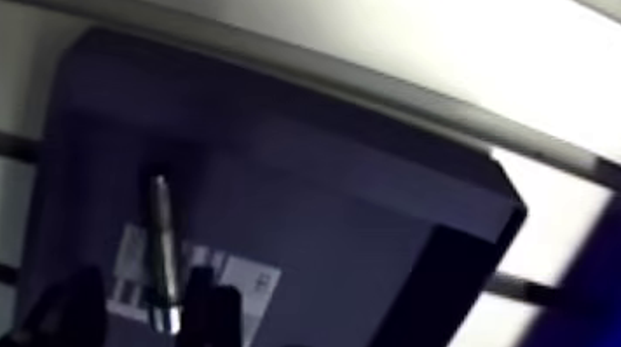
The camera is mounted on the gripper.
Input: What is the depth value of the point at <314, 150>?
Output: Depth: 16.3 centimetres.
Input: How much is the distance from the point at <131, 203> to the point at <75, 128>?
Output: Somewhere around 2.9 centimetres.
Input: Depth estimate for the point at <9, 168>, please.
Output: 19.5 centimetres or so.
Input: Estimate depth: the point at <278, 65>.
Output: The point at <278, 65> sits about 18.7 centimetres away.
Input: Is the point at <229, 74> less than 11 centimetres out from the lens?
Output: No.
Input: Which of the point at <117, 302> and the point at <75, 128> is at the greater distance from the camera?
Output: The point at <117, 302> is further away.
Input: For this image, determine the depth of the point at <131, 203>.
Output: 19.3 centimetres, roughly.
